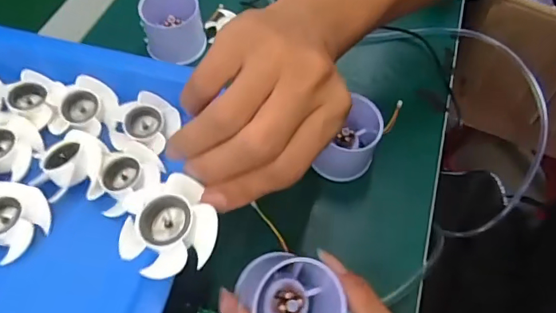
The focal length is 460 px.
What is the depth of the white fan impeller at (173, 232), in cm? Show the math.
Edge pixels: (169, 175), (169, 278)
Physical size ~ 4.7 cm
Size in the image = 278 - 175 = 103 px
Distance from the camera = focal length * physical size / size in the image = 460 * 4.7 / 103 = 21.0 cm
